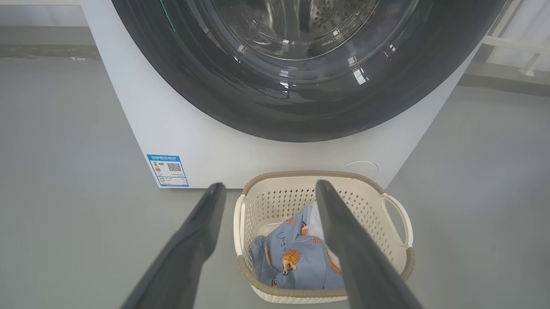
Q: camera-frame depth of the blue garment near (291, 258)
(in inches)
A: 13.8 in
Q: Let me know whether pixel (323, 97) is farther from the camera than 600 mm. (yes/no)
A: no
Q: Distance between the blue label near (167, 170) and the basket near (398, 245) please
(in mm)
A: 461 mm
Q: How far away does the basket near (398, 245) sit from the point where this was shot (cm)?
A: 37.9 cm
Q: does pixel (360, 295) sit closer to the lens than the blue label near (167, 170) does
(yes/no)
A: yes
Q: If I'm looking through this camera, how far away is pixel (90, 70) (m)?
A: 0.937 m
